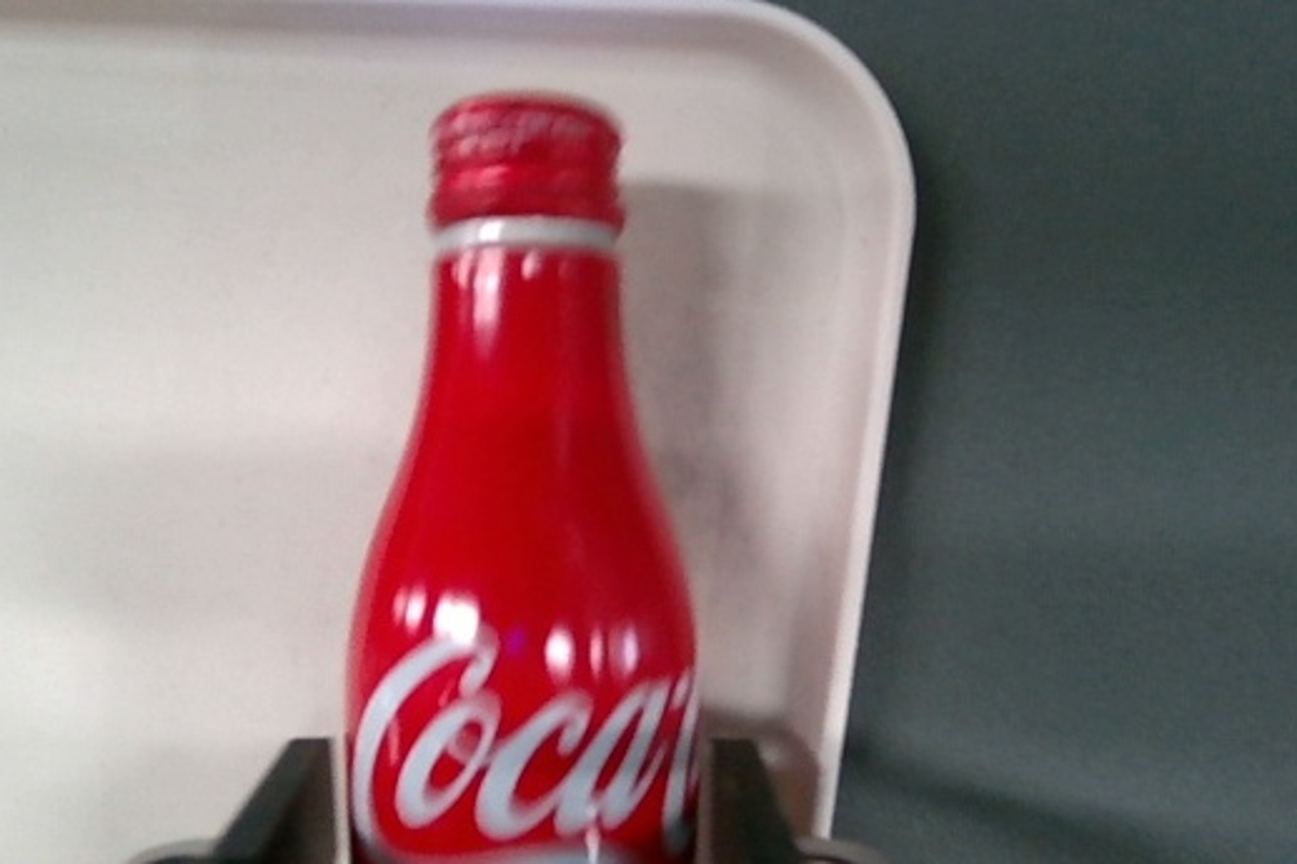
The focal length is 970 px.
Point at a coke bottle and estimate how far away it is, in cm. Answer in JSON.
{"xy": [527, 649], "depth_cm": 12.3}
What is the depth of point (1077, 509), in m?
0.163
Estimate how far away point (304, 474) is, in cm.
18.8
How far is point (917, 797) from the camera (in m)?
0.168
